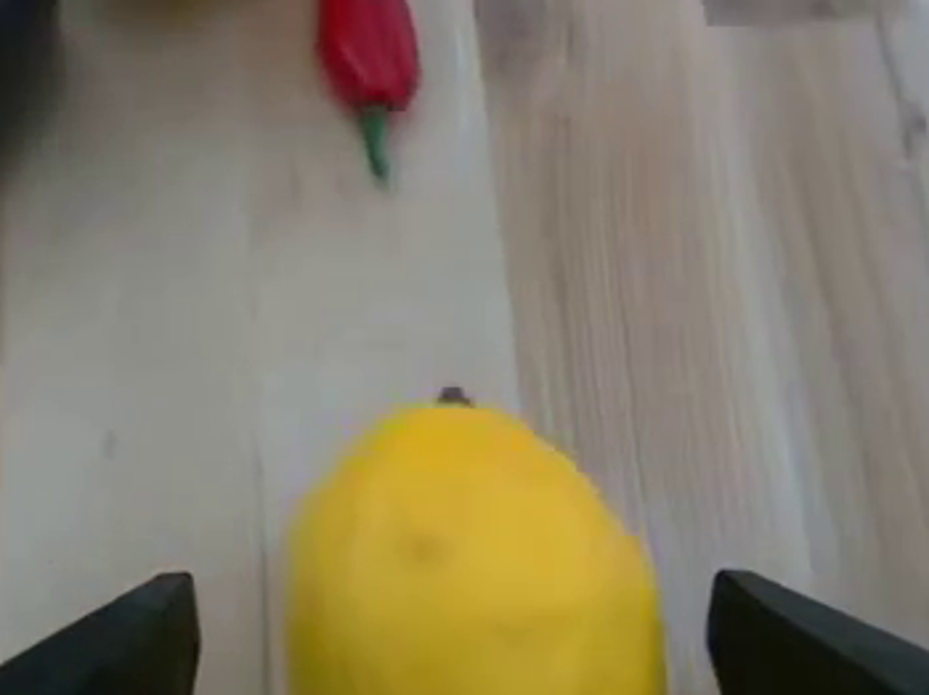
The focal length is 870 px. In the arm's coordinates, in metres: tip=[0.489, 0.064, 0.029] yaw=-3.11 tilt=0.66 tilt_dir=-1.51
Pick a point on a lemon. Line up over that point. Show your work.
Lemon: at (473, 659)
Where the gripper would land: (460, 612)
Gap right in the image ≈ 0.000 m
Gap up in the image ≈ -0.007 m
Image right, in the arm's axes = (cos(yaw), sin(yaw)) = (cos(-3.11), sin(-3.11)) = (-1.000, -0.032)
Image up, in the arm's axes = (-sin(yaw), cos(yaw)) = (0.032, -1.000)
Move = gap right * image right + gap up * image up = 0.000 * (-1.000, -0.032) + (-0.007) * (0.032, -1.000) = (0.000, 0.007) m
Target = tip + move = (0.489, 0.064) + (0.000, 0.007) = (0.489, 0.071) m
Length of the move = sqrt(0.000^2 + 0.007^2) = 0.007 m
Lined up before the move (within 0.02 m)? 0.007 < 0.02, so yes
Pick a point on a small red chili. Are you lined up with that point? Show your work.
Small red chili: at (370, 46)
Where the gripper would land: (460, 612)
Gap right in the image ≈ -0.013 m
Gap up in the image ≈ 0.100 m
Image right, in the arm's axes = (cos(yaw), sin(yaw)) = (cos(-3.11), sin(-3.11)) = (-1.000, -0.032)
Image up, in the arm's axes = (-sin(yaw), cos(yaw)) = (0.032, -1.000)
Move = gap right * image right + gap up * image up = -0.013 * (-1.000, -0.032) + 0.100 * (0.032, -1.000) = (0.016, -0.100) m
Target = tip + move = (0.489, 0.064) + (0.016, -0.100) = (0.505, -0.036) m
Length of the move = sqrt(0.016^2 + (-0.100)^2) = 0.101 m
Lined up (within 0.02 m)? 0.101 >= 0.02, so no
